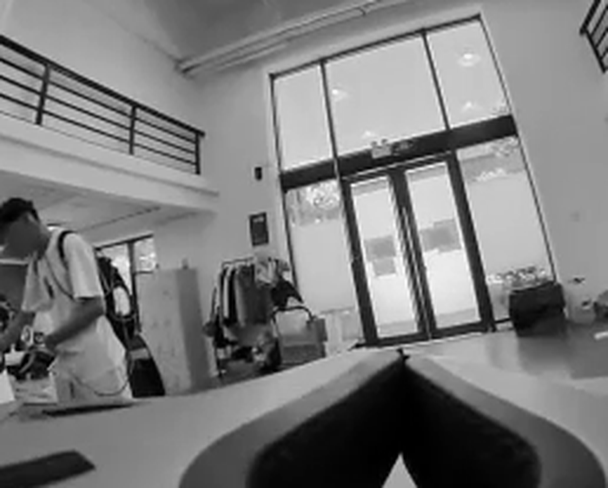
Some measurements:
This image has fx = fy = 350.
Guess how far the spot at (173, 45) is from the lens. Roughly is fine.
About 17 feet.
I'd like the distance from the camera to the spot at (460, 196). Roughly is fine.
About 13 feet.
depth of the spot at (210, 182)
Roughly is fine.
About 18 feet.
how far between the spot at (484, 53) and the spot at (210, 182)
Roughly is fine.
About 14 feet.
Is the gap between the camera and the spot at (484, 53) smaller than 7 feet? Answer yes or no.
No.
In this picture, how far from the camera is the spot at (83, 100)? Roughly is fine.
About 13 feet.
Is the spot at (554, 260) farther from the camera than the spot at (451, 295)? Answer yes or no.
No.
